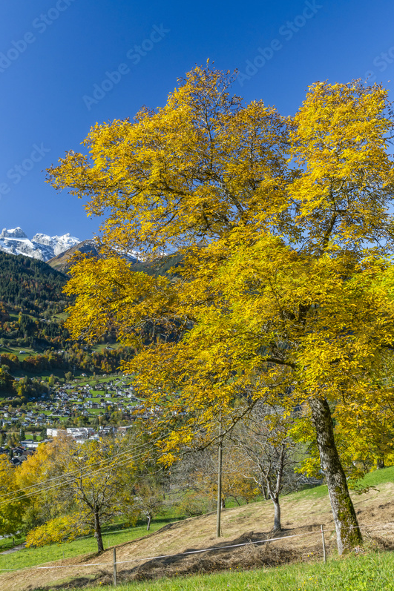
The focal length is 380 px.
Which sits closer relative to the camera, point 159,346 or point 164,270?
point 159,346

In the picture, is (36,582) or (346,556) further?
(36,582)

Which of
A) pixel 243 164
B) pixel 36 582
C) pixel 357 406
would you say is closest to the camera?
pixel 357 406

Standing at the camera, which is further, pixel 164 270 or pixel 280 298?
pixel 164 270

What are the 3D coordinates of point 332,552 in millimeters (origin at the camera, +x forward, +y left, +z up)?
(11487, -4202, -7956)

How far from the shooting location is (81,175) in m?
11.4

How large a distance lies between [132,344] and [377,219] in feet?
24.5

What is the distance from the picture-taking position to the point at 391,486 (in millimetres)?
21639

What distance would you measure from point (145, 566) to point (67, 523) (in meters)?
19.1

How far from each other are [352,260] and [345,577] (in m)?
7.44

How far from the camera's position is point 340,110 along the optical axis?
997 centimetres

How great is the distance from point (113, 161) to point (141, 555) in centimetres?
2447

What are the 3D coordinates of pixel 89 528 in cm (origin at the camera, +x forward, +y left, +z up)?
(3607, 1039, -2250)

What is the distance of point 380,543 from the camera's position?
11.0 metres

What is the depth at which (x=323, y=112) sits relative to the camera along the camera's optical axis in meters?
10.3

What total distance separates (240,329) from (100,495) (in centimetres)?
2884

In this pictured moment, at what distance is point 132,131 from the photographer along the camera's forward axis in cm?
1114

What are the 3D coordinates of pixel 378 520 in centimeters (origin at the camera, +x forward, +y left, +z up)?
(1533, -745, -923)

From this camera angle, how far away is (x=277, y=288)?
8523 millimetres

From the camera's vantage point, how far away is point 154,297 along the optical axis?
10.7 meters

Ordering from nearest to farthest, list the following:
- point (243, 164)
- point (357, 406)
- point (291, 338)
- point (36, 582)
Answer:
point (357, 406) < point (291, 338) < point (243, 164) < point (36, 582)

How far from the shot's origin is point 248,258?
340 inches

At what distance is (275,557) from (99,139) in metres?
14.4
